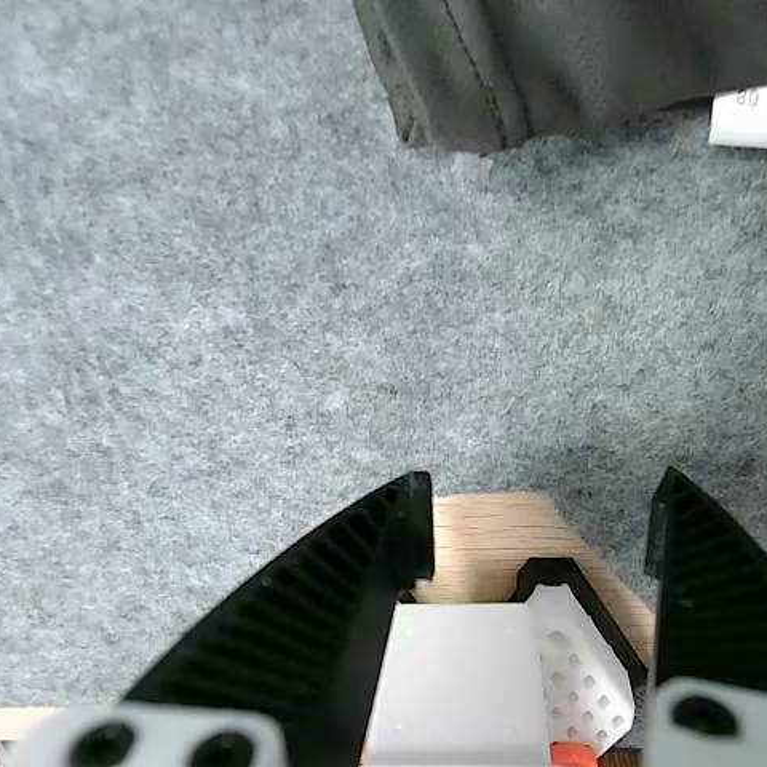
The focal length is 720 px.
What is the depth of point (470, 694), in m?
0.19
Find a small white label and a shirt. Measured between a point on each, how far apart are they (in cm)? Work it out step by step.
Small white label: pixel (750, 117), depth ≈ 15.4 cm
Shirt: pixel (606, 48), depth ≈ 14.8 cm
Difference in the image plane ≈ 3.4 cm
Depth difference = 15.4 - 14.8 = 0.6 cm
Total distance = sqrt(difference in the image plane^2 + depth difference^2) = sqrt(3.4^2 + 0.6^2) = 3.5 cm
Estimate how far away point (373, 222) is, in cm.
17.1
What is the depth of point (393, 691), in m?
0.19
